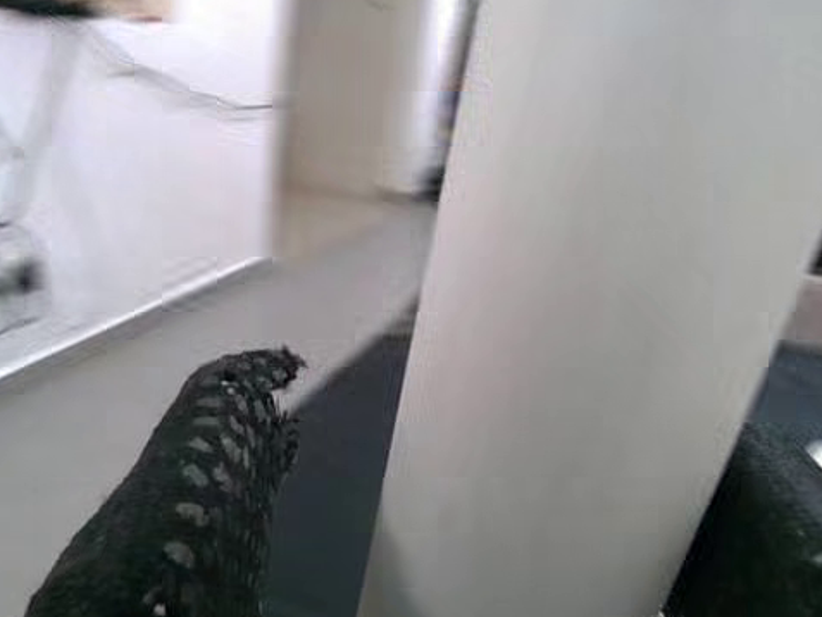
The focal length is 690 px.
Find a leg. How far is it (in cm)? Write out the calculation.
Location: (590, 323)
Edges: (420, 295), (765, 365)
Span in pixels = √((765 - 420)² + (365 - 295)²) = 352 px
True span ≈ 3.3 cm
Distance from the camera = focal length × true span / span in pixels = 690 × 3.3 / 352 = 6.5 cm
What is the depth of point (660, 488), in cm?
6.5
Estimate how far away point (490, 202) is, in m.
0.06
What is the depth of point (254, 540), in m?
0.07
